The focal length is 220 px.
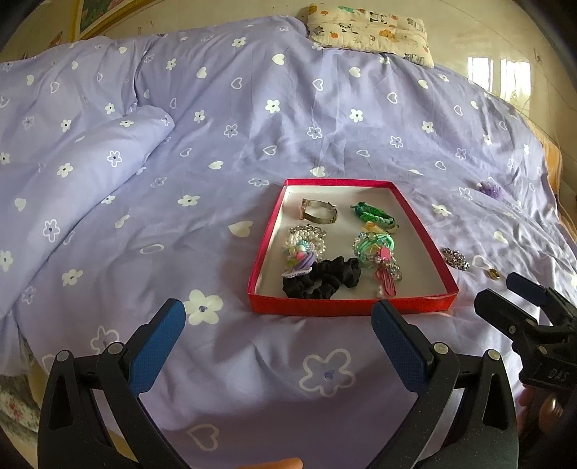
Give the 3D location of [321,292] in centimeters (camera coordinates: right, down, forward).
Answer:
(4.1, 5.1, 20.2)

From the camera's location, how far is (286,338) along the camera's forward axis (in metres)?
0.170

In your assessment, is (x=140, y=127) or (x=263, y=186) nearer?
(x=263, y=186)

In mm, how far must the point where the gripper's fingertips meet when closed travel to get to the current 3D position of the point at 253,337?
68

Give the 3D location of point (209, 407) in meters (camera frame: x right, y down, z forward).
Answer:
(-0.052, 0.129, 0.127)

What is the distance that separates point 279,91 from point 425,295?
59.5 cm

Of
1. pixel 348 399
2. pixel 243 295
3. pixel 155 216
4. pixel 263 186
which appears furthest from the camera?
pixel 263 186

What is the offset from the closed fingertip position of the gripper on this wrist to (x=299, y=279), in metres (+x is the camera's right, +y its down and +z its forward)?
(0.021, 0.006, 0.085)

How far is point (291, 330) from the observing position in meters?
0.176

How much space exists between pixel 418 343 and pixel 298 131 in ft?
1.934

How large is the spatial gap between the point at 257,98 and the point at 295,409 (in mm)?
659

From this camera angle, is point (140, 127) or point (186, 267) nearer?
point (186, 267)

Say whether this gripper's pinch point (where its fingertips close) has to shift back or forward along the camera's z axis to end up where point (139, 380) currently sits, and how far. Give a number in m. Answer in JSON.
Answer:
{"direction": "back", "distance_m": 0.077}

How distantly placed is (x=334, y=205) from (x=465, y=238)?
23.8cm

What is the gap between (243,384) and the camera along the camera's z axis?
5.58 inches

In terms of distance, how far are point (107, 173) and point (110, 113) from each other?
37.1 centimetres

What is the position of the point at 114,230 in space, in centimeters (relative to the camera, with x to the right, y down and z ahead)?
(-29.1, -1.3, 31.9)

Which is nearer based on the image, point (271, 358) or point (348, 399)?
point (348, 399)

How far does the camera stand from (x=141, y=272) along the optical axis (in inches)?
9.52

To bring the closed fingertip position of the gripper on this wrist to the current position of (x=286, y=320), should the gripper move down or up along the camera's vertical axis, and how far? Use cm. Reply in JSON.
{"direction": "down", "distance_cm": 3.8}

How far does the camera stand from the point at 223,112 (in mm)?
569

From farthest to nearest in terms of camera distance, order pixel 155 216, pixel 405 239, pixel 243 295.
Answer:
pixel 155 216, pixel 405 239, pixel 243 295

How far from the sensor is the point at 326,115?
0.541 metres

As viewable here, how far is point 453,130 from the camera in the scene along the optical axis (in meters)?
0.471

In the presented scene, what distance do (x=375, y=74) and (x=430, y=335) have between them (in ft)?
2.302

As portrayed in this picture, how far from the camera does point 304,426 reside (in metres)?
0.113

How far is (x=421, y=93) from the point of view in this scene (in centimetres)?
47.6
